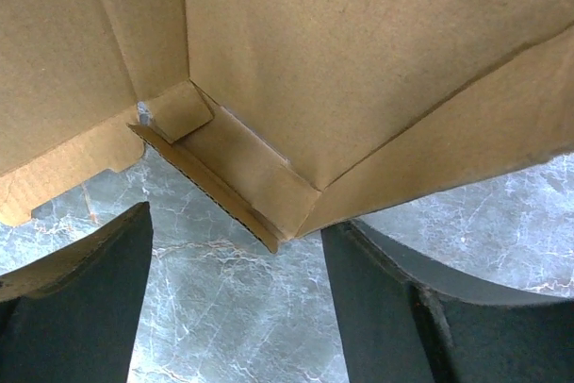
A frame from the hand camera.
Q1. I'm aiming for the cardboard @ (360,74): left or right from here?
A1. right

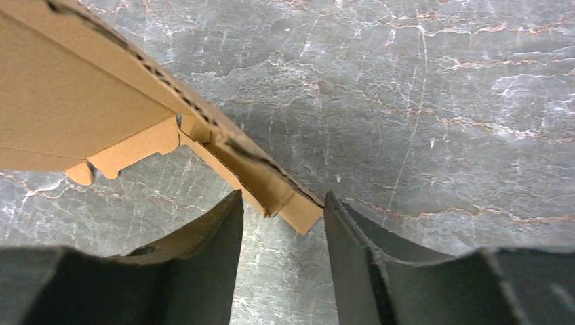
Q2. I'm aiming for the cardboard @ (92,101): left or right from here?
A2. left

